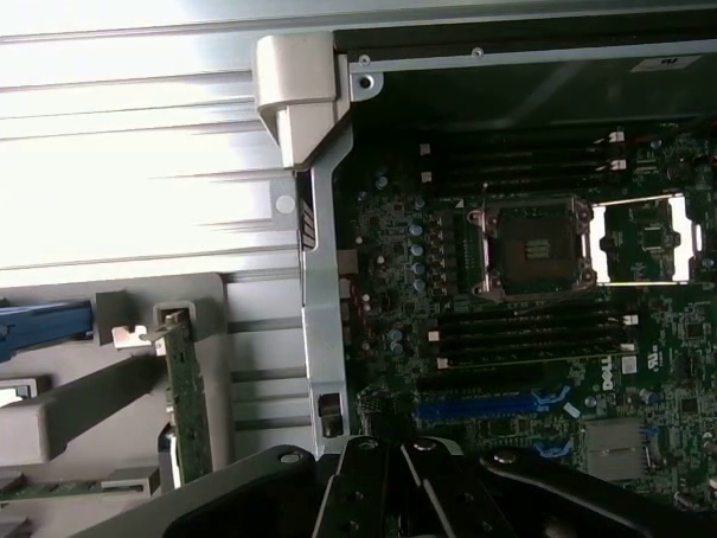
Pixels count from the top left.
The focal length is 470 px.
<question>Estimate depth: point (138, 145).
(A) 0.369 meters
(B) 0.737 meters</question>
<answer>A</answer>
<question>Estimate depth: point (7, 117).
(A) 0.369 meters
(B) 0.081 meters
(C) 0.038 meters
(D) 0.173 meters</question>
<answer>A</answer>
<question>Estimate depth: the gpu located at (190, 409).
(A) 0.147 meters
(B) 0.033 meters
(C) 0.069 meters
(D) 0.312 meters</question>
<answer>D</answer>
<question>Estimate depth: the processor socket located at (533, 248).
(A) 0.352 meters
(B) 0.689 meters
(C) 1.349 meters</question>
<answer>A</answer>
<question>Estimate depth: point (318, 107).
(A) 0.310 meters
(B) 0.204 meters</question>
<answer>B</answer>
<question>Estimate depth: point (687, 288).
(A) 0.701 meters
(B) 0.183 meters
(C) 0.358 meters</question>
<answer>C</answer>
